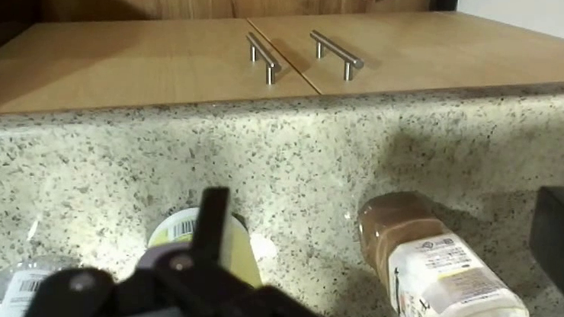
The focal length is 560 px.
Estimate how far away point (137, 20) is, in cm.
110.7
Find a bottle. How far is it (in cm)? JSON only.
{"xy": [449, 292], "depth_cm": 34.0}
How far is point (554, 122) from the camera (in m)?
0.481
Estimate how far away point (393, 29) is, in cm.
99.4
